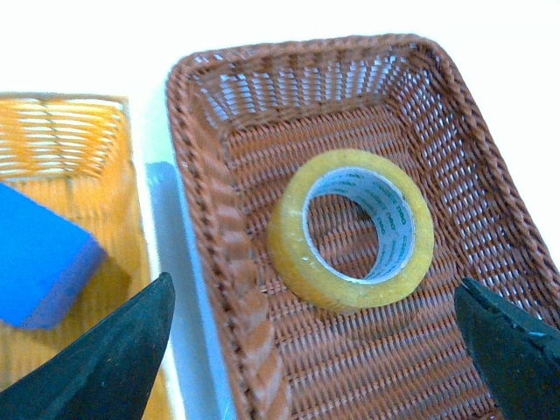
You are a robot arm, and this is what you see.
The yellow basket at <65, 144>: how far in front of the fingers, along the direction the hand points?
16.0cm.
Is the yellow basket at <65, 144> left or right of the robot hand?
Left.
